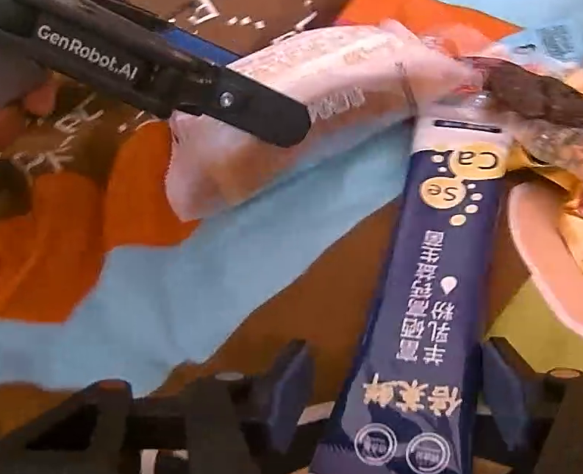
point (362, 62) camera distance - 21.1 cm
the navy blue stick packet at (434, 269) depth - 16.4 cm
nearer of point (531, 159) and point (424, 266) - point (424, 266)
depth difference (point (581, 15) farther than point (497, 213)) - 4.2 cm
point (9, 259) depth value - 22.5 cm
